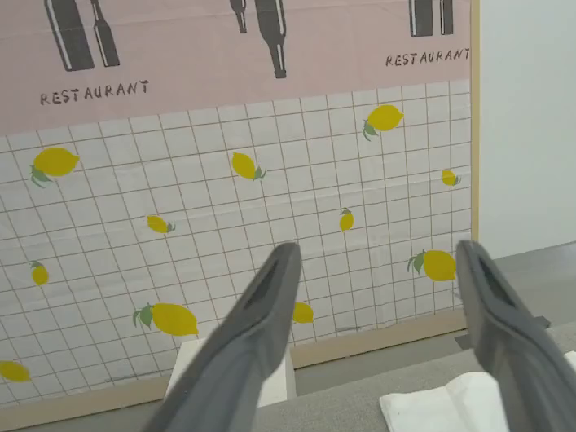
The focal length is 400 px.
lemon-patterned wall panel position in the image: [87, 215]
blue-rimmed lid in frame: no
